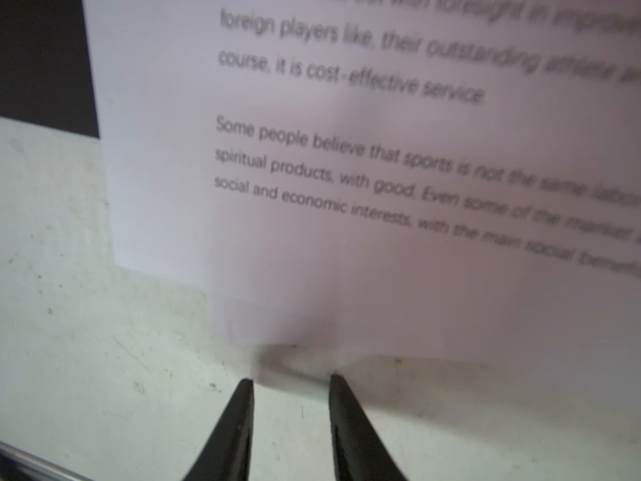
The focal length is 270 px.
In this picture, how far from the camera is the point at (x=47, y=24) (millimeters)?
59 mm or so.
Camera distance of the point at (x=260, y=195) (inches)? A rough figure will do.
About 3 in.
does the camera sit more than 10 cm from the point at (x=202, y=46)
no
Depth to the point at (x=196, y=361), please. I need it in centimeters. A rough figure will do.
Around 10 cm.
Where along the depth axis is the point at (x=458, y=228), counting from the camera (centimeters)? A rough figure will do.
7 cm, roughly.
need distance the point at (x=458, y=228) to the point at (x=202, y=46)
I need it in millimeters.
Approximately 73 mm.
